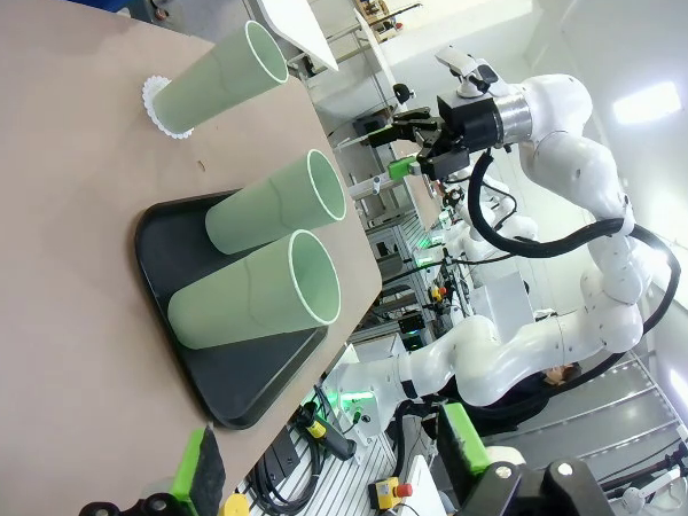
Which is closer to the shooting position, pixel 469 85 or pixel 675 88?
pixel 469 85

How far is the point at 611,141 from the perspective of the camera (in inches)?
128.28

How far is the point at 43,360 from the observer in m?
0.25

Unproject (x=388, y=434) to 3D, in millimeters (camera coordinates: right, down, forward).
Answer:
(134, 527, 1163)

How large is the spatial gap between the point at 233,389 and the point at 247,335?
11.0cm

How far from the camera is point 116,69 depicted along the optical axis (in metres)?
0.38

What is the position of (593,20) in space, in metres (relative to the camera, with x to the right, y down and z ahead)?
(2.095, -2.007, 2.624)

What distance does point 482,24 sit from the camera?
126.85 inches

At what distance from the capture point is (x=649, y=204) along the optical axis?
2.97 metres

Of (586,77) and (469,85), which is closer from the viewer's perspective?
(469,85)

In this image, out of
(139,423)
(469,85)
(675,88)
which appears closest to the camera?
(139,423)

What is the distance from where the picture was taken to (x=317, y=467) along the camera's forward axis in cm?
77.5

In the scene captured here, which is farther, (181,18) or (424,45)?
(424,45)

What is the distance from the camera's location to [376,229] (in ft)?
8.05

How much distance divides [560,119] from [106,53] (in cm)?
60.0

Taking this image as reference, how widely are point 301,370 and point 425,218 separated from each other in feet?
5.86

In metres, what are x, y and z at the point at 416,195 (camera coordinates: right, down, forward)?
(0.392, -0.337, 2.190)

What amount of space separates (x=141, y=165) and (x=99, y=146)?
0.185ft

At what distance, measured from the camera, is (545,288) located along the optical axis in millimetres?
4146

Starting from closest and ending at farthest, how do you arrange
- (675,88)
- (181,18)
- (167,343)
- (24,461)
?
(24,461) → (167,343) → (181,18) → (675,88)

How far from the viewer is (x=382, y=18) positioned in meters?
3.21

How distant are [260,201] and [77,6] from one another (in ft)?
1.05

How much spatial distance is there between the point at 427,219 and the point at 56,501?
2.19 metres
